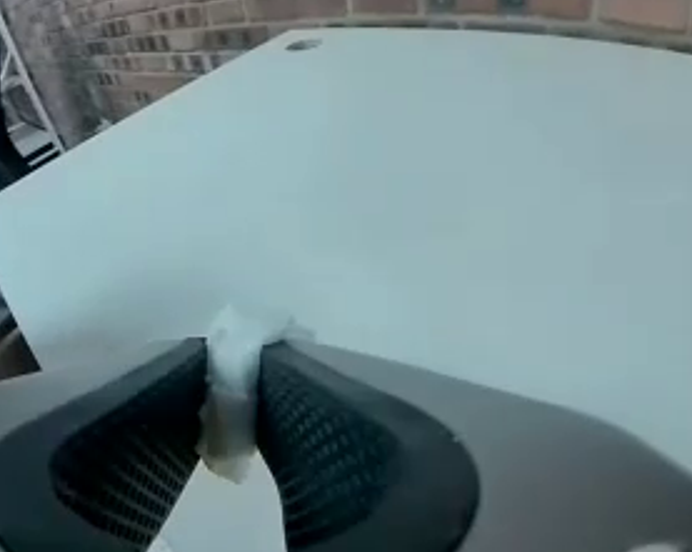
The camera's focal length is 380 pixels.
* **closer to viewer the spot at (333, 335) vs the table at (555, 198):** The spot at (333, 335)
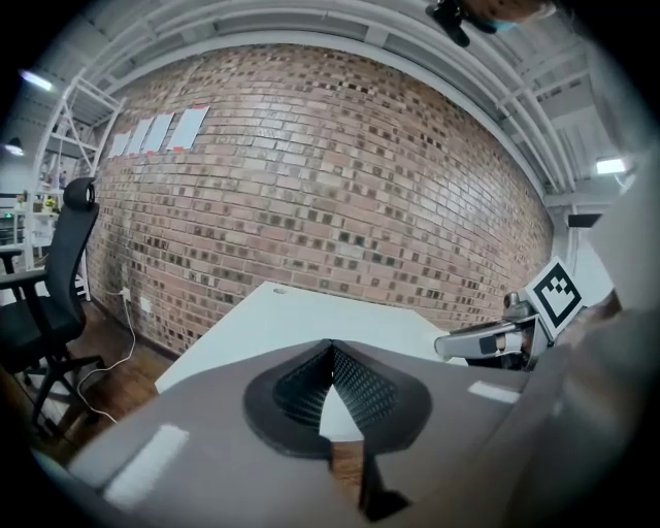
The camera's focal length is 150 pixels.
* **closer to viewer the brick wall at (339, 176) vs the table at (299, 310):** The table
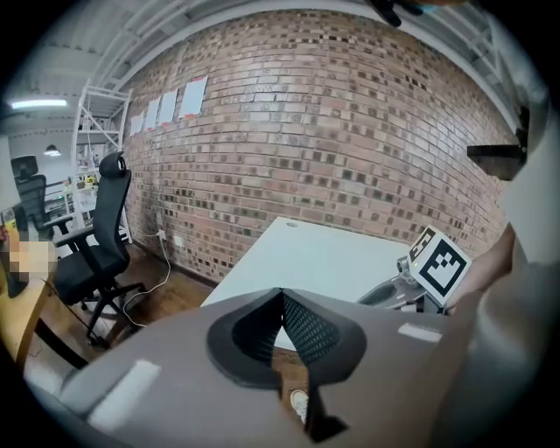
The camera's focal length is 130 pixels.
* **closer to viewer the brick wall at (350, 132) vs the table at (324, 258):** The table
